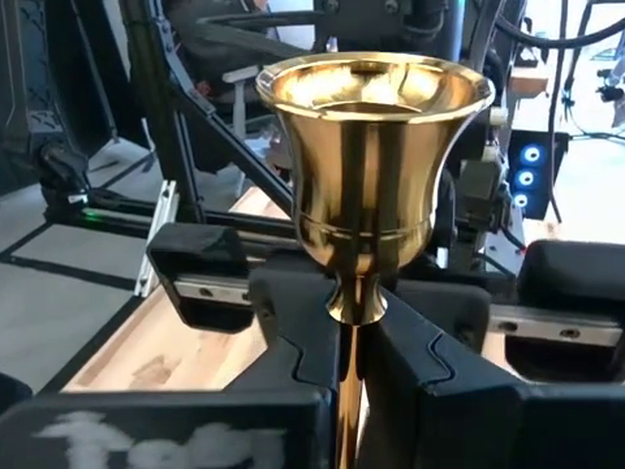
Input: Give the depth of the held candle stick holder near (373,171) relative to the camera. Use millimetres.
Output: 66 mm
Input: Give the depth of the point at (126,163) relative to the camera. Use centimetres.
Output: 307.7 cm
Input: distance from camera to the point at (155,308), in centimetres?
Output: 51.8 cm
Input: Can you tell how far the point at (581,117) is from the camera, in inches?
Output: 112.0 in
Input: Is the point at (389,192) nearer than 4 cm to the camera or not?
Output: No
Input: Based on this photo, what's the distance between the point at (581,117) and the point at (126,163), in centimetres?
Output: 321.0 cm
